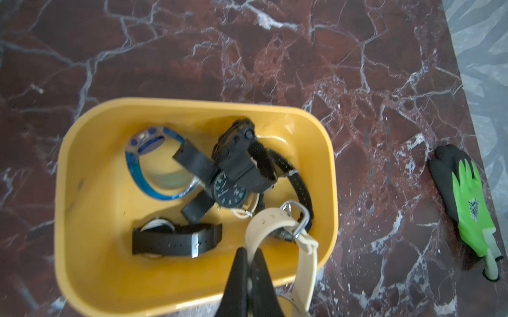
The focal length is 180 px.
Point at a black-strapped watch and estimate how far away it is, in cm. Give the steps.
Location: (163, 238)
Endpoints: (132, 235), (221, 240)
Apparent span = √((221 - 132)² + (240 - 235)²) = 89 px
Actual span ≈ 9.2 cm
Depth = focal length · actual span / apparent span = 180 · 9.2 / 89 = 18.6 cm
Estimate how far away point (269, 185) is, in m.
0.184
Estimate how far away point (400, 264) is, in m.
0.300
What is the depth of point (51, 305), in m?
0.173
